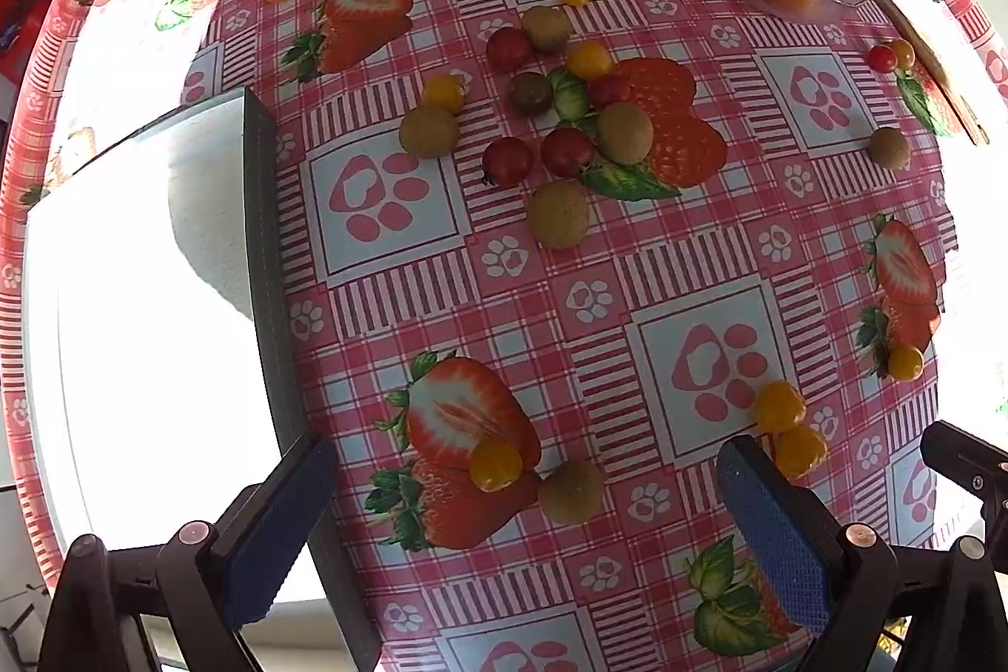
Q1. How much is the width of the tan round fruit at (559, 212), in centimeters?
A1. 2.6 cm

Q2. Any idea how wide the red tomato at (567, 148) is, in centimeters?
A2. 2.3 cm

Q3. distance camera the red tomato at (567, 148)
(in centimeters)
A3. 18.7 cm

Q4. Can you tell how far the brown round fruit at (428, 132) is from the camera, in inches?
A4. 7.3 in

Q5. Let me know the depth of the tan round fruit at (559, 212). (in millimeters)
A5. 185 mm

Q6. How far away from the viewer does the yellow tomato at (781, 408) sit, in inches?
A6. 6.8 in

